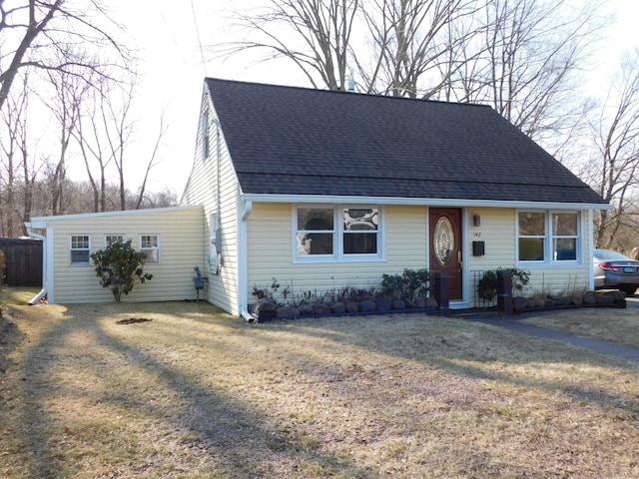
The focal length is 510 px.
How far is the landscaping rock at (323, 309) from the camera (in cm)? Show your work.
Endpoints: (313, 310), (331, 309)
Actual size: about 35.9 cm
Size in the image = sqrt((331 - 313)^2 + (310 - 309)^2) = 18 px
Distance = focal length * actual size / size in the image = 510 * 35.9 / 18 = 1017.2 cm
